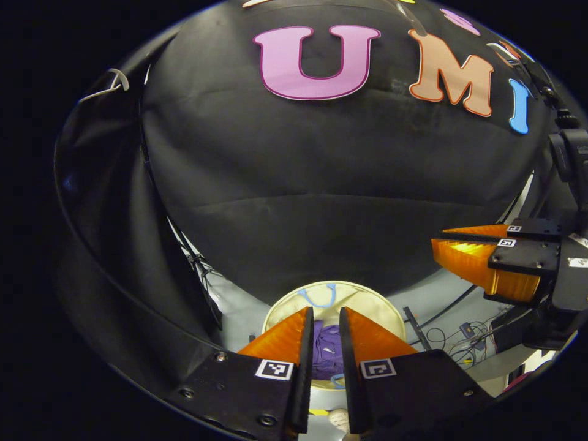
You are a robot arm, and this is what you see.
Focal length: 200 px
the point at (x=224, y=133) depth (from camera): 43 centimeters.
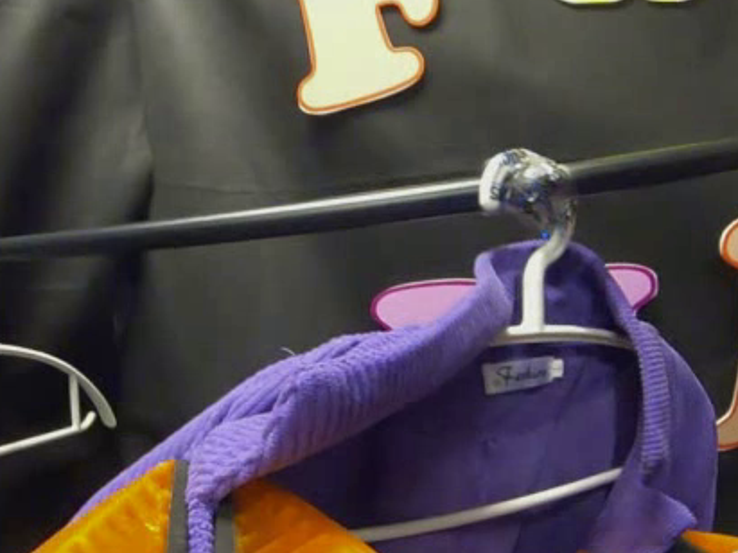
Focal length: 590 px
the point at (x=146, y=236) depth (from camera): 29 centimeters.
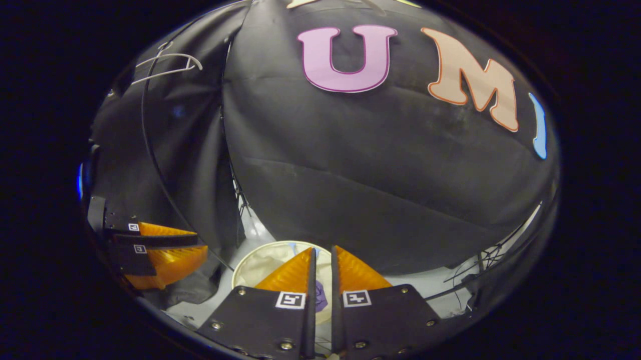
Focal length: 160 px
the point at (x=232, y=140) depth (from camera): 56 centimeters.
